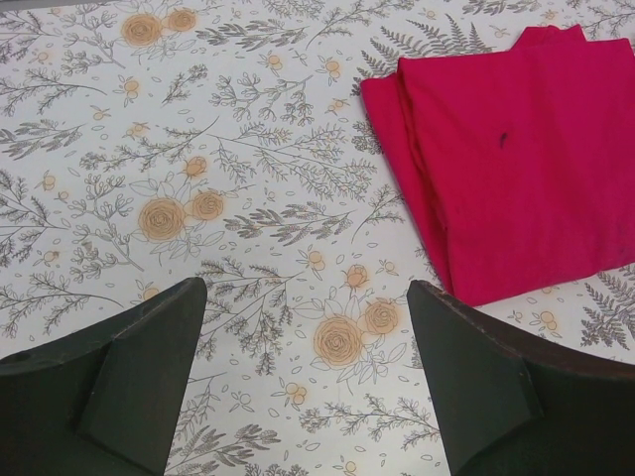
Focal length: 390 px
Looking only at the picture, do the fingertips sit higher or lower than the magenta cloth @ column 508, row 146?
lower
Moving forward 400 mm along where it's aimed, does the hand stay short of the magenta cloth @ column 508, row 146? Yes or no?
no
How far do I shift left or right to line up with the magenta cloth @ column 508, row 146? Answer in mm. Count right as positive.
+175
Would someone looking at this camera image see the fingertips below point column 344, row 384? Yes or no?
no
